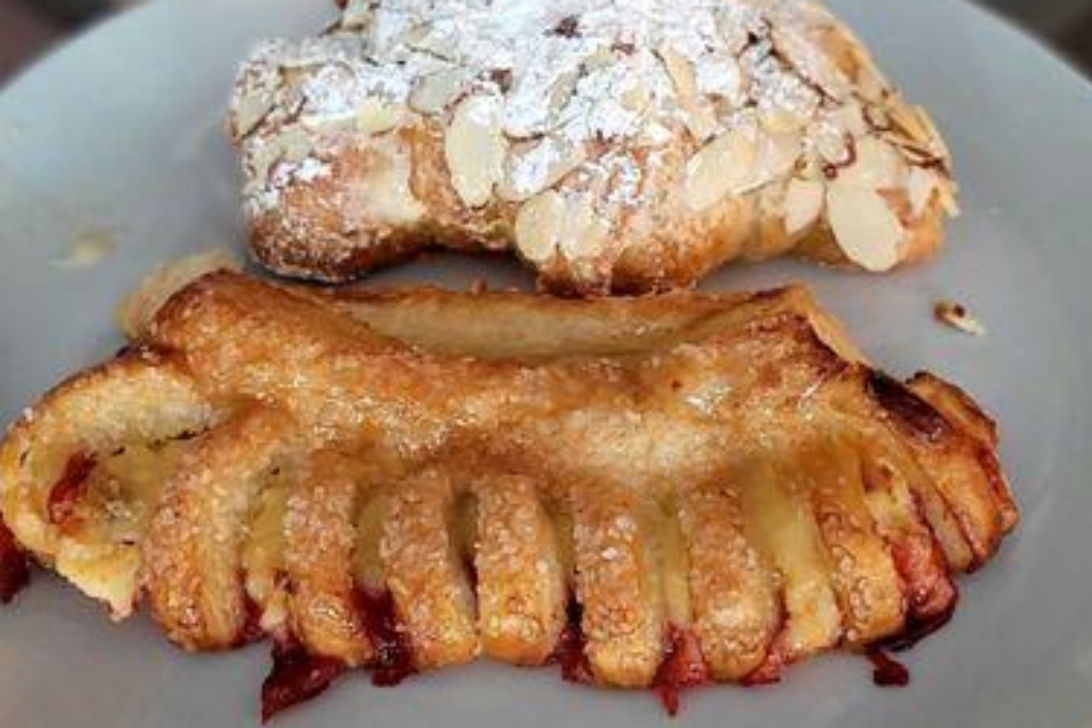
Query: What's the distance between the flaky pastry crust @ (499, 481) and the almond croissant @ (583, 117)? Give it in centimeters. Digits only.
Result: 8.2
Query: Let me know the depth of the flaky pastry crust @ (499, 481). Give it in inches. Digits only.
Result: 18.0
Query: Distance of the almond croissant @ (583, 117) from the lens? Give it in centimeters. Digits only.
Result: 50.6
